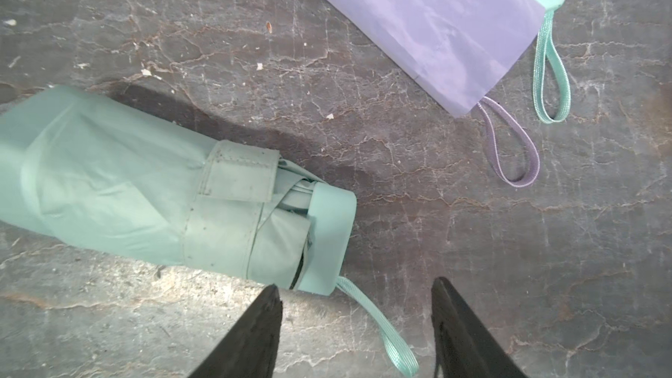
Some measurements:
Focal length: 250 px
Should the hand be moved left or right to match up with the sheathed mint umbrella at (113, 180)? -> Left.
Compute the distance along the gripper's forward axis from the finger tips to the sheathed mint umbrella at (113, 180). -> About 2.6 cm.
